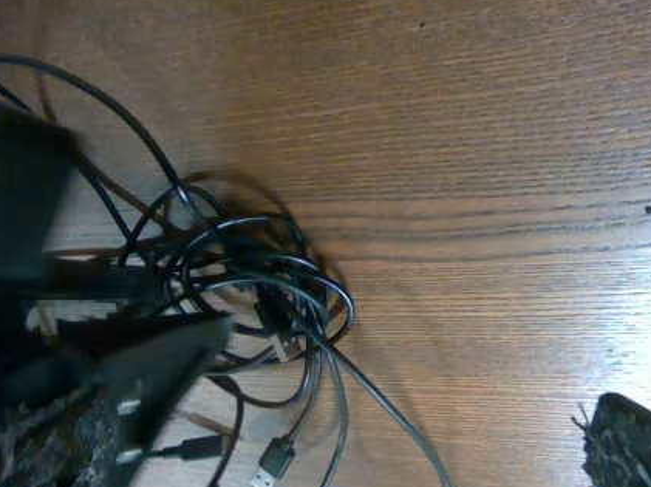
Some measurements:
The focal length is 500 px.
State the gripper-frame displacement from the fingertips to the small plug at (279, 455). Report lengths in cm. 4.5 centimetres to the left / 15.8 centimetres down / 12.9 centimetres forward
